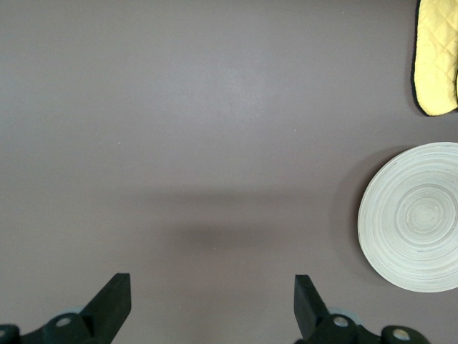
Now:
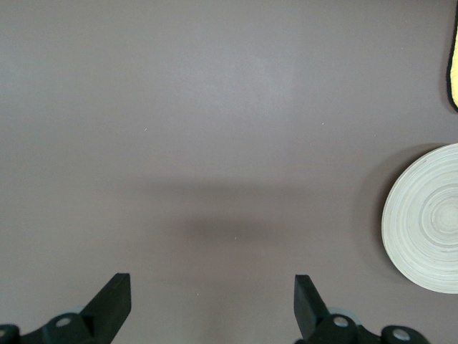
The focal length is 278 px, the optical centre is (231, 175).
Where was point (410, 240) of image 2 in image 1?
[387, 241]
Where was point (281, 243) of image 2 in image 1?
[260, 250]
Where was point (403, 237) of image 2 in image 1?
[380, 239]
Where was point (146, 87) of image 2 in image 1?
[118, 101]
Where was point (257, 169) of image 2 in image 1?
[233, 178]
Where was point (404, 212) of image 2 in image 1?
[379, 214]
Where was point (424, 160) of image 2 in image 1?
[395, 162]
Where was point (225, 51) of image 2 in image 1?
[195, 62]
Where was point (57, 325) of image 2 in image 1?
on the gripper
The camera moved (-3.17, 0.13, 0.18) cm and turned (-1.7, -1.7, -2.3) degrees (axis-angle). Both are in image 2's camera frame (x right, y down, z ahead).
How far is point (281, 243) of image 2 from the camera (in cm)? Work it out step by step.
Match in image 1: (260, 250)
Lens distortion: small
With the camera's turn undone = (260, 250) rotated by (1.7, 1.7, 2.3) degrees = (265, 243)
Disparity in x = 265 − 281 = -16 px
Pixels from centre = 265 − 231 = 34 px
Depth = (focal length × move right − pixels from centre × move ahead) / disparity = (278 × (-3.17) − 34 × 0.18) / (-16) = (-881.26 − 6.12) / (-16) = -887.38 / (-16) = 55.5 cm
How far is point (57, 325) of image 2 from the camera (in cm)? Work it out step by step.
Match in image 1: it moves with the camera, so can't triangulate
Depth by eye ≈ 10.1 cm
